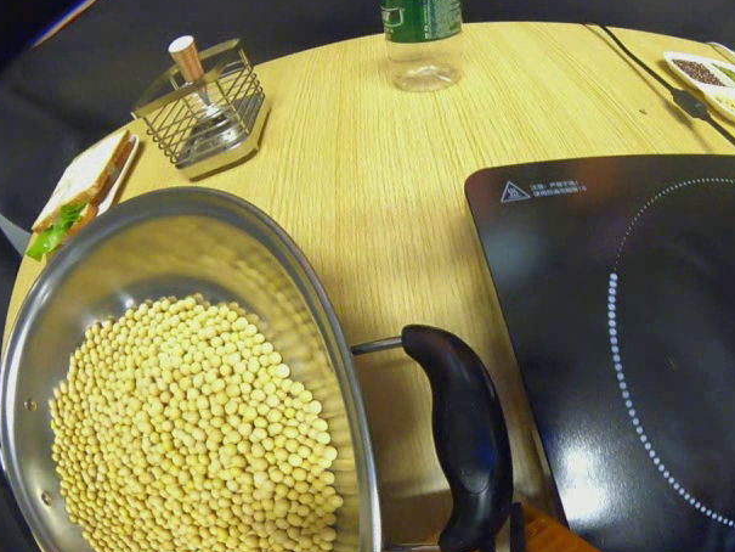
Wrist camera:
Q1. Depth estimate for the spot at pixel (462, 336), please. No need to be exact. Spell it out.
A1. Seventeen centimetres

Q2. Tell me the distance from the viewpoint to the spot at pixel (555, 298). No need to be exact. Spell it out.
A2. Twelve centimetres

Q3. The spot at pixel (592, 489): less than 3 centimetres from camera? Write 1 for yes and 0 for no.
A3. 0

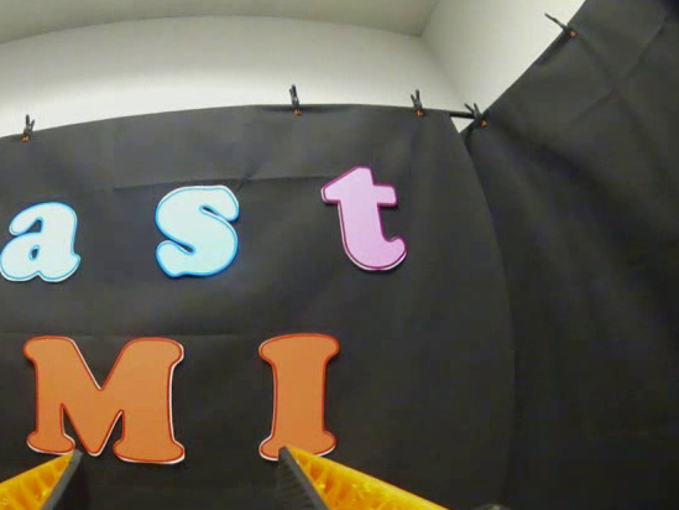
Q4. Depth estimate for the spot at pixel (330, 311), please. No need to be exact. Spell it out.
A4. Seventy-four centimetres

Q5. Tell me the distance from the viewpoint to the spot at pixel (25, 435). No need to be exact. Spell it out.
A5. Fifty centimetres

Q6. The spot at pixel (99, 267): less than 30 centimetres from camera? Write 1 for yes and 0 for no.
A6. 0

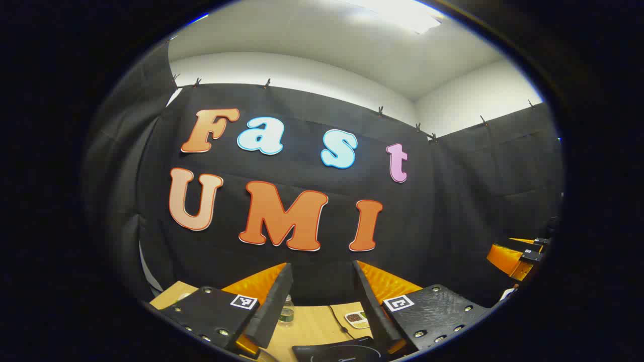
Q7. Depth estimate for the spot at pixel (252, 111), please. No need to be exact. Spell it out.
A7. Sixty-three centimetres

Q8. Tell me the distance from the viewpoint to the spot at pixel (266, 261). No need to be exact. Spell it out.
A8. Fifty-one centimetres

Q9. The spot at pixel (234, 230): less than 100 centimetres from camera? Write 1 for yes and 0 for no.
A9. 1

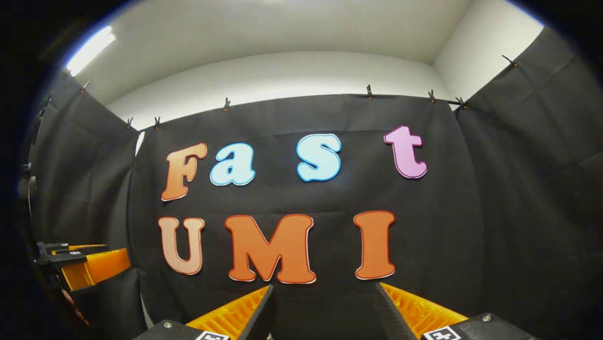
Q10. Depth estimate for the spot at pixel (433, 114), please. No need to be exact. Spell it out.
A10. Eighty-three centimetres

Q11. Tell me the distance from the viewpoint to the spot at pixel (379, 267). No need to be exact. Spell it out.
A11. Fifty-nine centimetres

Q12. The spot at pixel (353, 227): less than 30 centimetres from camera? Write 1 for yes and 0 for no.
A12. 0

